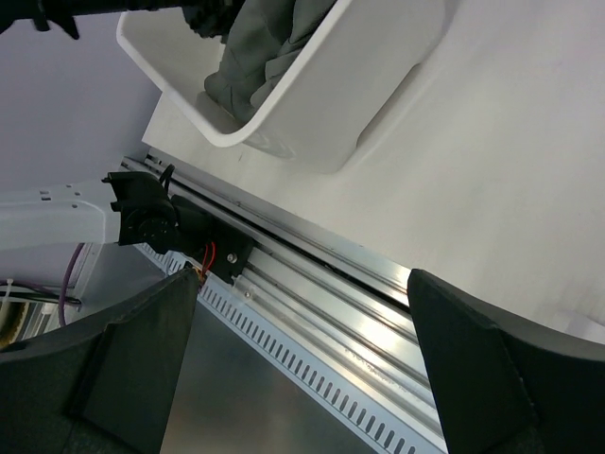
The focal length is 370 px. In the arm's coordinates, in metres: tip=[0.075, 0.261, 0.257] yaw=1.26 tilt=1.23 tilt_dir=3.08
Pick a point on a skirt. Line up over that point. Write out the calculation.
Skirt: at (256, 47)
Spot straight below the gripper: (458, 310)
Error right in the image: about -0.103 m
Error up in the image: about 0.226 m
Image right, in the arm's axes = (cos(yaw), sin(yaw)) = (cos(1.26), sin(1.26)) = (0.306, 0.952)
Image up, in the arm's axes = (-sin(yaw), cos(yaw)) = (-0.952, 0.306)
Move = error right * image right + error up * image up = -0.103 * (0.306, 0.952) + 0.226 * (-0.952, 0.306) = (-0.247, -0.029) m
Goal = tip + move = (0.075, 0.261) + (-0.247, -0.029) = (-0.172, 0.232) m
Distance to move = sqrt((-0.247)^2 + (-0.029)^2) = 0.249 m
Lined up already (within 0.02 m)? 0.249 >= 0.02, so no
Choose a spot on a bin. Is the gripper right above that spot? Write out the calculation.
Bin: at (377, 66)
Spot straight below the gripper: (458, 310)
Error right in the image: about -0.028 m
Error up in the image: about 0.231 m
Image right, in the arm's axes = (cos(yaw), sin(yaw)) = (cos(1.26), sin(1.26)) = (0.306, 0.952)
Image up, in the arm's axes = (-sin(yaw), cos(yaw)) = (-0.952, 0.306)
Move = error right * image right + error up * image up = -0.028 * (0.306, 0.952) + 0.231 * (-0.952, 0.306) = (-0.228, 0.044) m
Goal = tip + move = (0.075, 0.261) + (-0.228, 0.044) = (-0.153, 0.305) m
Distance to move = sqrt((-0.228)^2 + 0.044^2) = 0.232 m
Lined up (within 0.02 m)? 0.232 >= 0.02, so no
